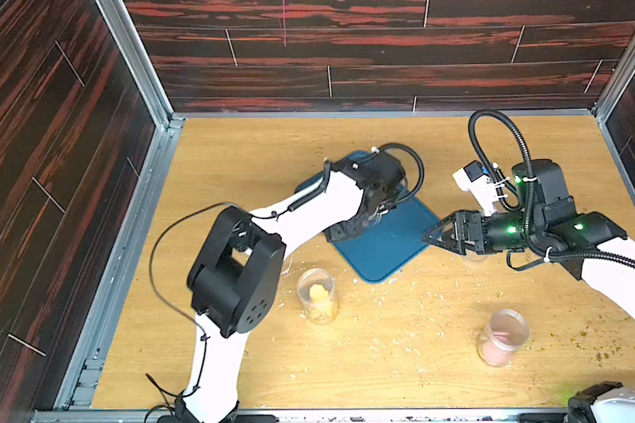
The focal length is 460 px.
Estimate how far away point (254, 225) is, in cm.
54.2
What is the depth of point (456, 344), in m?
0.854
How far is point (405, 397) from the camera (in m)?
0.800
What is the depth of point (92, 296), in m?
0.951
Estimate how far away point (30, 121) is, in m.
0.758
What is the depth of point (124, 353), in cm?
84.3
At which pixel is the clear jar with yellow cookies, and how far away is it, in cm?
(317, 288), 86.0 cm
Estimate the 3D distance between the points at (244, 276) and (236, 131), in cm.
74.9
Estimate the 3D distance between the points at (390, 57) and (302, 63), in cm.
21.5
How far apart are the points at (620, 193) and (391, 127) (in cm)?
57.2
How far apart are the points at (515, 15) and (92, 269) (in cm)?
105.5
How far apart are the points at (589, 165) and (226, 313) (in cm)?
96.0
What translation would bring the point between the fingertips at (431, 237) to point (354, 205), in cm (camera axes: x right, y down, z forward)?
-12.9, -6.5, -10.8
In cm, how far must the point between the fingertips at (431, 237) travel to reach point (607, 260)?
29.5
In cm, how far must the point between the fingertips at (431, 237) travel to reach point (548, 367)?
33.8
